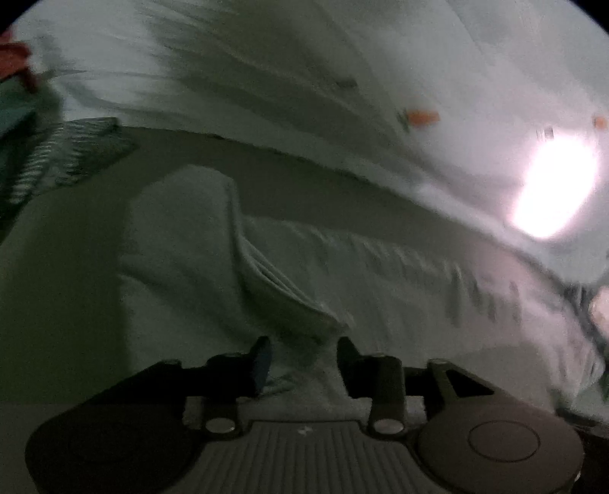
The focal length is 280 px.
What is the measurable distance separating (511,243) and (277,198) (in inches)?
18.52

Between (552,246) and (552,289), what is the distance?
0.150 m

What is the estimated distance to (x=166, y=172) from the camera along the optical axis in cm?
28.1

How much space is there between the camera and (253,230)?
24.9 centimetres

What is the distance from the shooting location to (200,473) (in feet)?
0.143

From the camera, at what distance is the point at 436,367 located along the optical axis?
0.302 ft

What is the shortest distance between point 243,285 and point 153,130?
31.2cm

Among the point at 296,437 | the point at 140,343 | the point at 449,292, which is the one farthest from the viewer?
the point at 449,292

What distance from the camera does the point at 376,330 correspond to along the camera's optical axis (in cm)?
21.3

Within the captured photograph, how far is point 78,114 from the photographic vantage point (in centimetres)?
24.1

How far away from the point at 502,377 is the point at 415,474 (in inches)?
10.05

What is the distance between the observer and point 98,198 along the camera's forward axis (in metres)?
0.222

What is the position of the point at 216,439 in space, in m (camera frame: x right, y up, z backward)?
(-0.020, -0.039, -0.055)

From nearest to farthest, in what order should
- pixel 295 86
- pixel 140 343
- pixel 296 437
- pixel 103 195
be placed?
pixel 296 437 → pixel 140 343 → pixel 103 195 → pixel 295 86

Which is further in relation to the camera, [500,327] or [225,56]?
[225,56]

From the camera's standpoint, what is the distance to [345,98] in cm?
36.9

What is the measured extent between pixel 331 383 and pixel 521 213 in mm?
536

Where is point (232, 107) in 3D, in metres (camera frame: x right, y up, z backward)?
(-0.114, 0.259, -0.401)

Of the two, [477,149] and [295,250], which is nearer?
[295,250]

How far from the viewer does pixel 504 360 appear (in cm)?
23.7

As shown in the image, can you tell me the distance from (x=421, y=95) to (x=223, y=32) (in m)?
0.305

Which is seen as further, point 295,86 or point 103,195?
point 295,86

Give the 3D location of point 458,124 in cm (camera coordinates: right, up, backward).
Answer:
(23.7, 22.3, -35.9)
